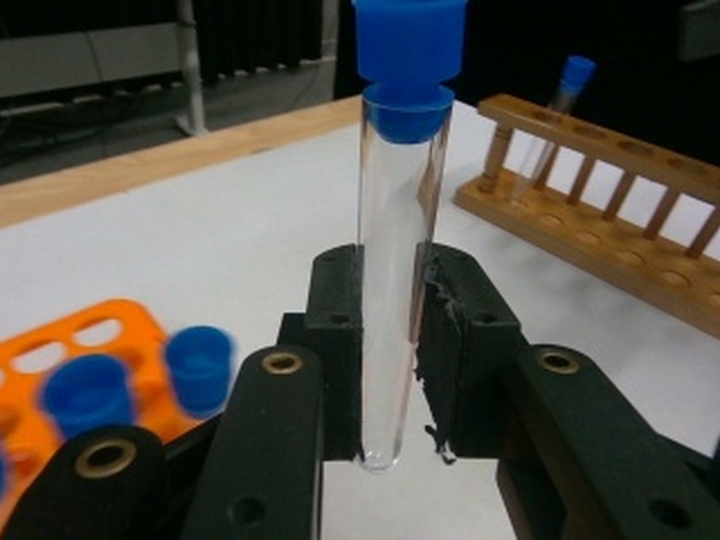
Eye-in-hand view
Query: How far away does the wooden peg rack seen at (644, 241) sit from the point where this was shot (m)? Answer in a sentence.
Result: I'd estimate 0.362 m.
Query: Compute the depth of the surface at (523, 73) in camera coordinates. Use m. Answer in a sentence.
Result: It's roughly 1.079 m from the lens.
Query: For this image, determine the depth of the surface at (127, 493). Use m. Tell me briefly.
Result: About 0.053 m from the camera.
Query: Which is further off, the surface at (655, 102) or the surface at (619, 334)? Answer in a sentence.
Result: The more distant is the surface at (655, 102).
